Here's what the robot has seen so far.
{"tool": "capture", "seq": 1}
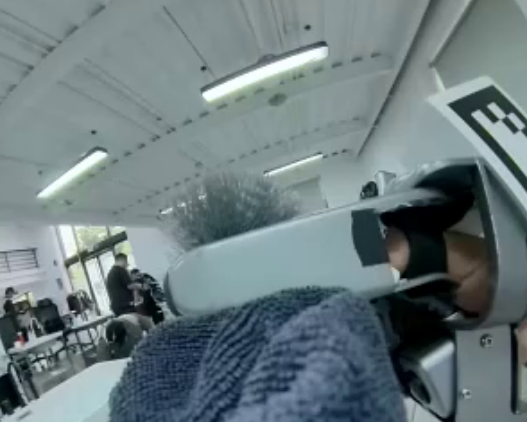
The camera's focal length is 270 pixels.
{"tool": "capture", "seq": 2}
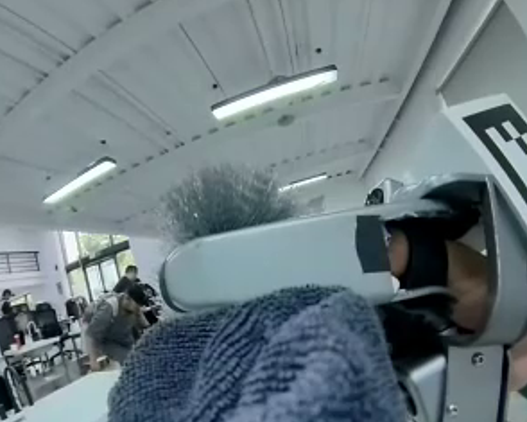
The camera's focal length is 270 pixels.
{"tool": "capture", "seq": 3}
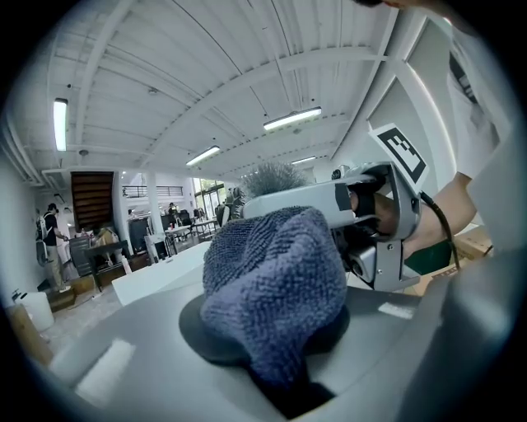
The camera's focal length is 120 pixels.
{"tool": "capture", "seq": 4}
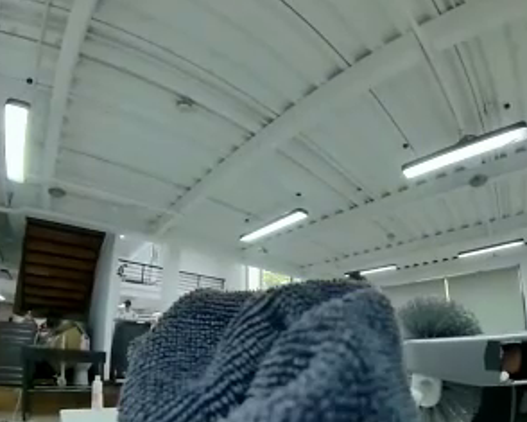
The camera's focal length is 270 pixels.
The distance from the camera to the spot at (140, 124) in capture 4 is 238.6cm.
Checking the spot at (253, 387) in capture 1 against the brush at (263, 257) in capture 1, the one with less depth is the spot at (253, 387) in capture 1.
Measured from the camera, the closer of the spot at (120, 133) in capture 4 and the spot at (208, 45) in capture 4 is the spot at (208, 45) in capture 4.
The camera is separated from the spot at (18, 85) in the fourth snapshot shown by 163.8cm.
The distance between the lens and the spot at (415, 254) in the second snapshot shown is 14.5cm.
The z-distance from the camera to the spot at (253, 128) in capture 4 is 258.5cm.
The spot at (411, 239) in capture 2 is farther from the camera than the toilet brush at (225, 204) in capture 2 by 2.2cm.
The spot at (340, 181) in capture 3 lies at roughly 10.8cm from the camera.
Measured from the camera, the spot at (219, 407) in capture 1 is 5.3cm away.
